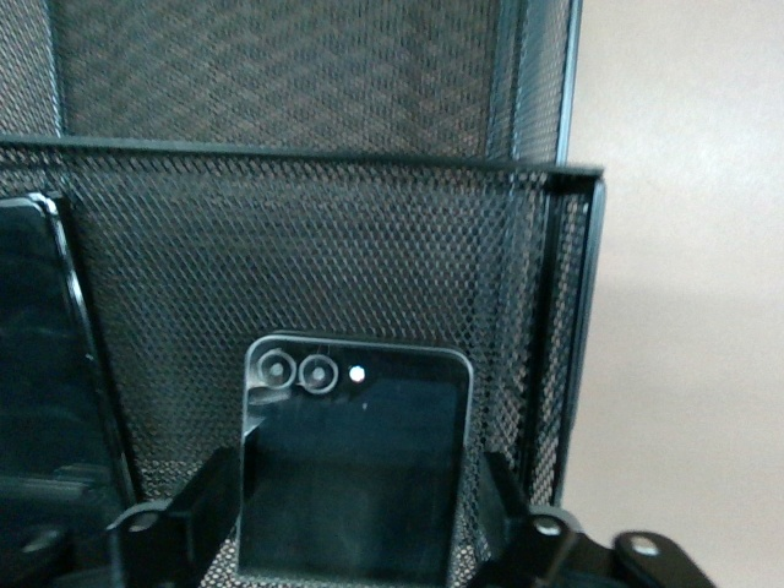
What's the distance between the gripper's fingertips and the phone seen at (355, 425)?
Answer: Approx. 0.021 m.
